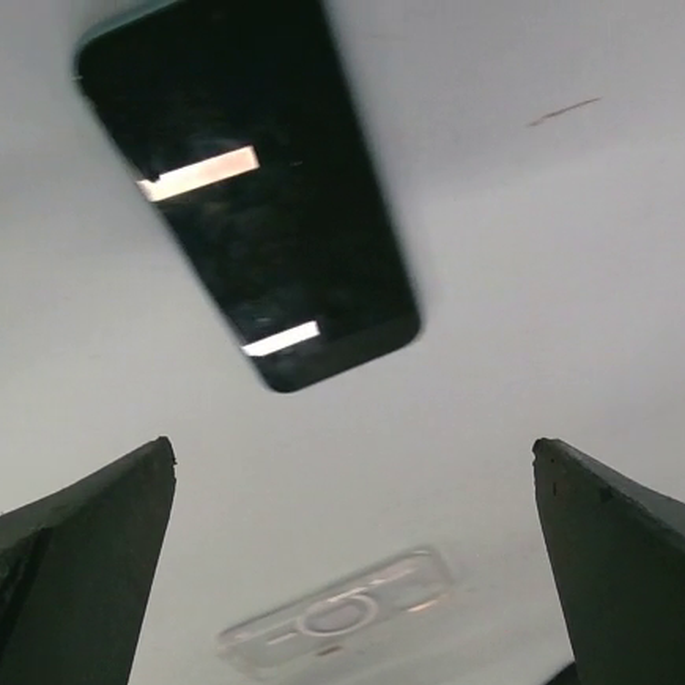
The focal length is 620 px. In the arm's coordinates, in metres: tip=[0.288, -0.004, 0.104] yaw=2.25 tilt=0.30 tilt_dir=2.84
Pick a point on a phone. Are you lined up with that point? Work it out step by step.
Phone: pixel (251, 205)
Going straight down, the gripper lands at: (287, 269)
Error right in the picture ≈ -0.010 m
Error up in the picture ≈ 0.026 m
Picture right, in the arm's axes = (cos(yaw), sin(yaw)) = (cos(2.25), sin(2.25)) = (-0.628, 0.778)
Picture up, in the arm's axes = (-sin(yaw), cos(yaw)) = (-0.778, -0.628)
Move = error right · picture right + error up · picture up = -0.010 · (-0.628, 0.778) + 0.026 · (-0.778, -0.628) = (-0.014, -0.024) m
Target = tip + move = (0.288, -0.004) + (-0.014, -0.024) = (0.274, -0.028) m
Length of the move = √((-0.014)² + (-0.024)²) = 0.028 m
Lined up (within 0.02 m)? 0.028 ≥ 0.02, so no
